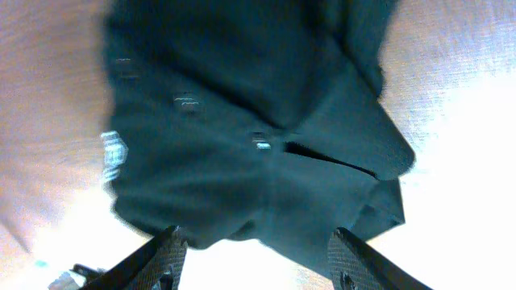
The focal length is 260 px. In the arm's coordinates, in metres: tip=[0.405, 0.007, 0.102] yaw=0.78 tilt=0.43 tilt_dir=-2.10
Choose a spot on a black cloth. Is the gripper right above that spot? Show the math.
Black cloth: pixel (271, 154)
Spot straight below the gripper: (317, 128)
Error right in the image ~ -0.032 m
Error up in the image ~ -0.031 m
Image right, in the arm's axes = (cos(yaw), sin(yaw)) = (cos(0.78), sin(0.78)) = (0.711, 0.703)
Image up, in the arm's axes = (-sin(yaw), cos(yaw)) = (-0.703, 0.711)
Move = error right * image right + error up * image up = -0.032 * (0.711, 0.703) + (-0.031) * (-0.703, 0.711) = (-0.001, -0.045) m
New position = tip + move = (0.405, 0.007) + (-0.001, -0.045) = (0.404, -0.038) m
Length of the move = sqrt((-0.001)**2 + (-0.045)**2) = 0.045 m
Lined up (within 0.02 m)? 0.045 >= 0.02, so no
